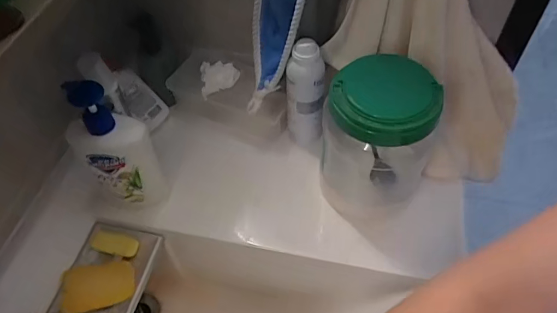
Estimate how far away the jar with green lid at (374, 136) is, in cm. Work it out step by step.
Edge pixels: (382, 53), (382, 216)
Actual size ~ 19.4 cm
Size in the image = 216 - 53 = 163 px
Focal length ~ 430 px
Depth = focal length * actual size / size in the image = 430 * 19.4 / 163 = 51.2 cm
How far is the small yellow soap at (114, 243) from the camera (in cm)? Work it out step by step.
Edge pixels: (91, 238), (138, 248)
Actual size ~ 6.4 cm
Size in the image = sqrt((138 - 91)**2 + (248 - 238)**2) = 48 px
Depth = focal length * actual size / size in the image = 430 * 6.4 / 48 = 57.3 cm
